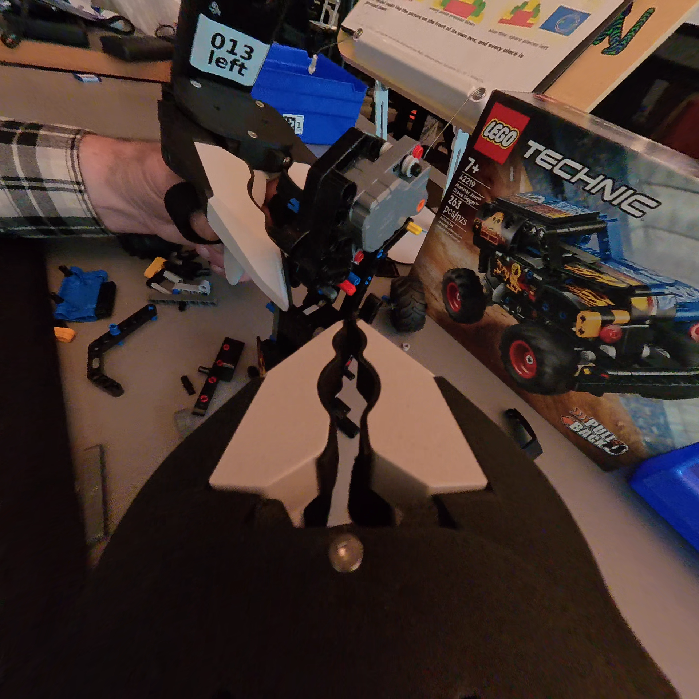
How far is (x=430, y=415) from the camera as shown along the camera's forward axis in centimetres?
8.1

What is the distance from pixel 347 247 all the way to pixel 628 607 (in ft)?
0.96

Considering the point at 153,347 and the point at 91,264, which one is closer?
the point at 153,347

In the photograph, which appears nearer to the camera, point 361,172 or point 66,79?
point 361,172

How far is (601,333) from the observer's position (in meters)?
0.22

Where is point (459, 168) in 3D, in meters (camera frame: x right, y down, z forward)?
(0.093, -0.153, 0.249)

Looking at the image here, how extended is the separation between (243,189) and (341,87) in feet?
1.72

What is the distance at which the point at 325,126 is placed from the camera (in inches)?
22.19

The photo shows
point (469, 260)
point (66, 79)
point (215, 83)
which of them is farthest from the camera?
point (66, 79)

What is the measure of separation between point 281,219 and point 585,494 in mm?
318

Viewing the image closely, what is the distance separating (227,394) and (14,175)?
22.2 centimetres

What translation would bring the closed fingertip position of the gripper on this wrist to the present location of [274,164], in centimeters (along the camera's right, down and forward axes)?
(-4.9, -10.6, 3.8)

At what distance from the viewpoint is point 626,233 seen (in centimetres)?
18.6

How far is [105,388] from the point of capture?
19.9cm

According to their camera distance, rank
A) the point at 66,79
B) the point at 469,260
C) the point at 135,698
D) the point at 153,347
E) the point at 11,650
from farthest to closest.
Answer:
the point at 66,79, the point at 469,260, the point at 153,347, the point at 11,650, the point at 135,698

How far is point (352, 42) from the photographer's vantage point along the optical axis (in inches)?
14.42

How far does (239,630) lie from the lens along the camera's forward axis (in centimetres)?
4.1

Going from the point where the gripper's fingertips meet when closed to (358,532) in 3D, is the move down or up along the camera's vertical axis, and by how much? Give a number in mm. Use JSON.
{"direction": "down", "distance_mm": 47}

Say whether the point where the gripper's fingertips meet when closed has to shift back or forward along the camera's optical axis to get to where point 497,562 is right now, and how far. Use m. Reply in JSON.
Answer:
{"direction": "back", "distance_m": 0.104}

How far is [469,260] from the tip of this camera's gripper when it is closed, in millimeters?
176

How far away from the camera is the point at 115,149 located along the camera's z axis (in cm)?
21.9

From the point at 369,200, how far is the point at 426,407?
82 millimetres

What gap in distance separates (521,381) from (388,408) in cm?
25.1

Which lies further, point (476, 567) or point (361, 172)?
point (361, 172)

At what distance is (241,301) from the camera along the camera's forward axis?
0.942 feet

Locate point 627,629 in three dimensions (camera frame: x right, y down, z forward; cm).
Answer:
(4.2, 4.3, 4.5)

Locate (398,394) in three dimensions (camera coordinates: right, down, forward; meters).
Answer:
(0.015, 0.014, 0.088)
